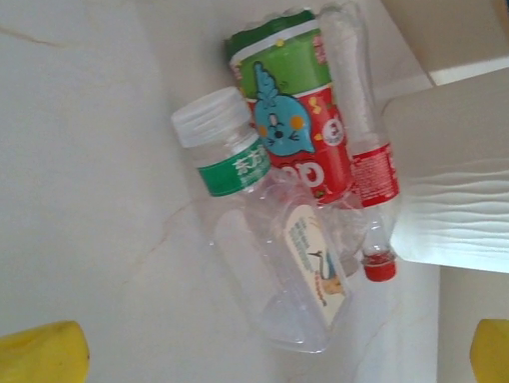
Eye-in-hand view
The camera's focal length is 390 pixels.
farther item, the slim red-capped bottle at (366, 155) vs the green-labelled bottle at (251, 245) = The slim red-capped bottle
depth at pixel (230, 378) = 25.2 cm
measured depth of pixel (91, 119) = 19.2 cm
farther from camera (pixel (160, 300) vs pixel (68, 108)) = Pixel (160, 300)
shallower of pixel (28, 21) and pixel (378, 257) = Pixel (28, 21)
